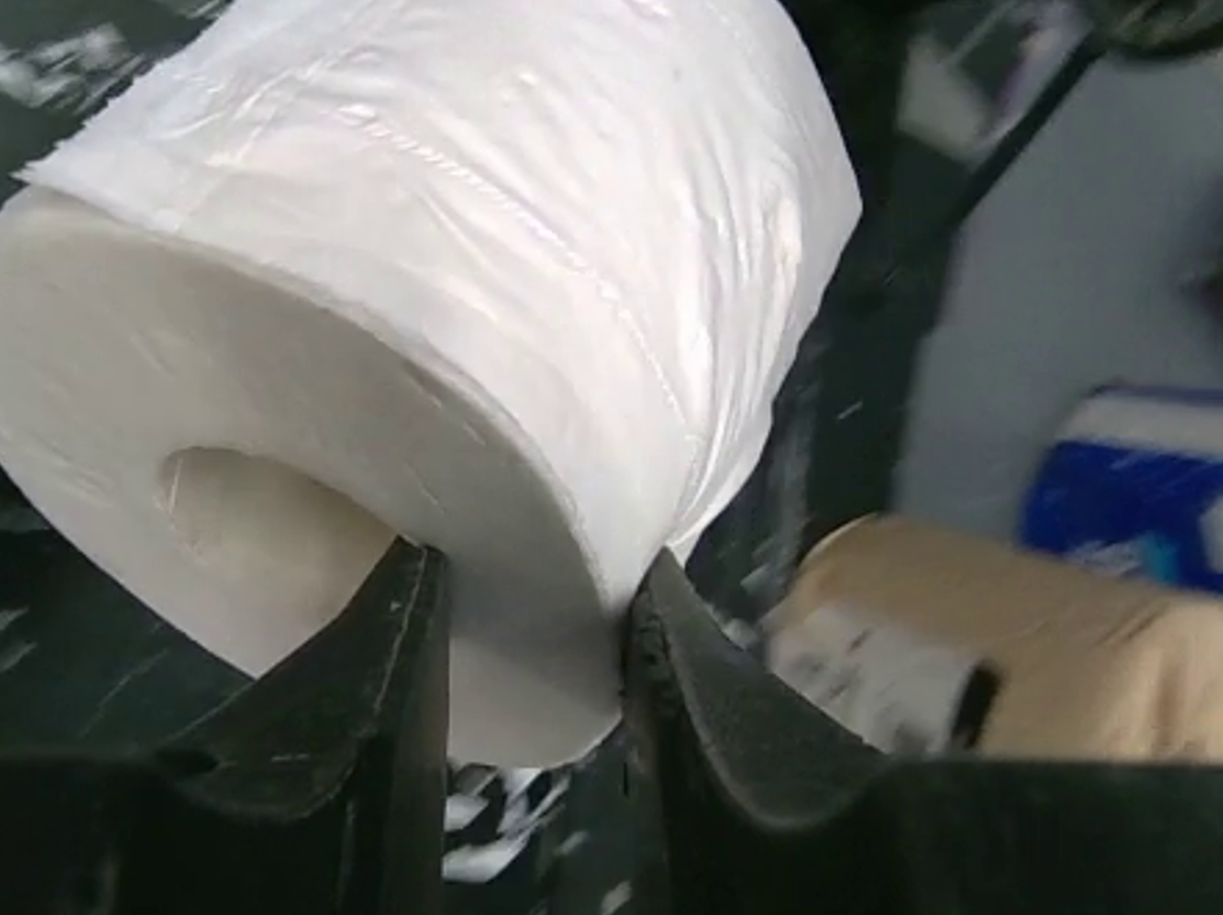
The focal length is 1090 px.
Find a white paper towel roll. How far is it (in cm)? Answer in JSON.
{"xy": [453, 253], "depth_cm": 11.5}
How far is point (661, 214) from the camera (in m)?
0.14
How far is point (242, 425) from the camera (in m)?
0.12
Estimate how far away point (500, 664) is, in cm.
14.4
